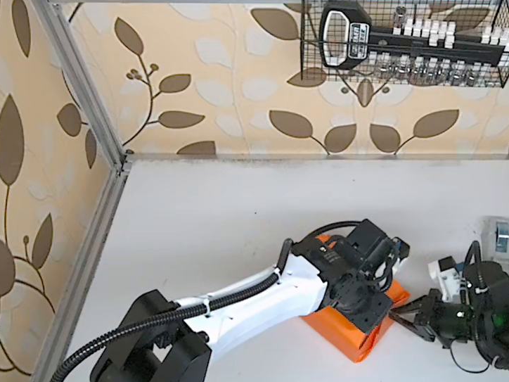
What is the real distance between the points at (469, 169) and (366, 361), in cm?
54.3
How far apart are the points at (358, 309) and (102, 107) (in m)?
0.782
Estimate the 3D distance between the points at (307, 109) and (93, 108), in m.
0.469
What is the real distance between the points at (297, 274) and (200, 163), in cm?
70.5
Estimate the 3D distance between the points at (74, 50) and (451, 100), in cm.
78.8
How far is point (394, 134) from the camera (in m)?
1.211
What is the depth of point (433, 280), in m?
0.895
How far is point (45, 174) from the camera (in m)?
1.002
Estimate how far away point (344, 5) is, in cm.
81.7
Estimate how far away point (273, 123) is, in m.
1.188
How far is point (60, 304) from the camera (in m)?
1.044
